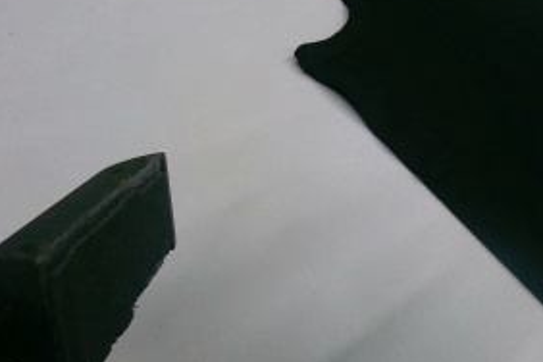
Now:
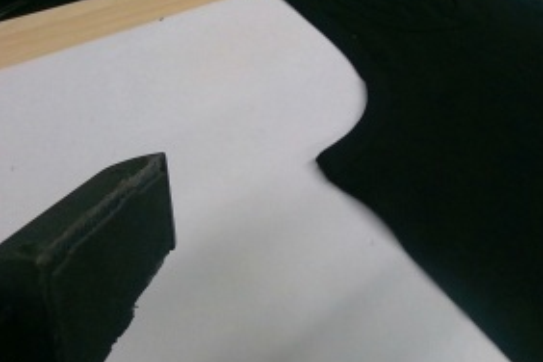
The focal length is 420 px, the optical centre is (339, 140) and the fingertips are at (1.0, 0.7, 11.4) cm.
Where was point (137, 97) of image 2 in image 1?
out of view
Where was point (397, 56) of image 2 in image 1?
out of view
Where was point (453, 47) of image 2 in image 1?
out of view
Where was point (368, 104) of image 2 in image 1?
[349, 24]
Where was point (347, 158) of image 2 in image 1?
[325, 55]
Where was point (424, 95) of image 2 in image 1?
[402, 22]
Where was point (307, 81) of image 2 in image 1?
[294, 2]
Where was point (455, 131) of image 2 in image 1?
[428, 51]
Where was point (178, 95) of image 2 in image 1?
out of view
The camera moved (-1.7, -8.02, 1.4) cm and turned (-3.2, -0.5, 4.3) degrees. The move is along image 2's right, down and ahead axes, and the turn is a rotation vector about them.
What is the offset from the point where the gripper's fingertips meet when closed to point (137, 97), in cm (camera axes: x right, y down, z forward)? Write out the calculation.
Same point in image 1: out of view, so can't triangulate
Depth ≈ 28.1 cm
Right of the camera = (x - centre x) × depth / focal length = (137 - 339) × 28.1 / 420 = -13.5 cm
Down from the camera = (y - centre y) × depth / focal length = (97 - 140) × 28.1 / 420 = -2.9 cm
From the fingertips = (right, down, depth) - fingertips = (-13.5, -2.9, 28.1) - (1.0, 0.7, 11.4) = (-14.5, -3.6, 16.7) cm
Between the fingers? no
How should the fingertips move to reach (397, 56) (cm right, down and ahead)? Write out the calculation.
Same point in image 1: out of view, so can't triangulate
Depth ≈ 33.0 cm
Right of the camera = (x - centre x) × depth / focal length = (397 - 339) × 33.0 / 420 = 4.6 cm
Down from the camera = (y - centre y) × depth / focal length = (56 - 140) × 33.0 / 420 = -6.6 cm
From the fingertips = (right, down, depth) - fingertips = (4.6, -6.6, 33.0) - (1.0, 0.7, 11.4) = (3.6, -7.3, 21.6) cm
Between the fingers? no
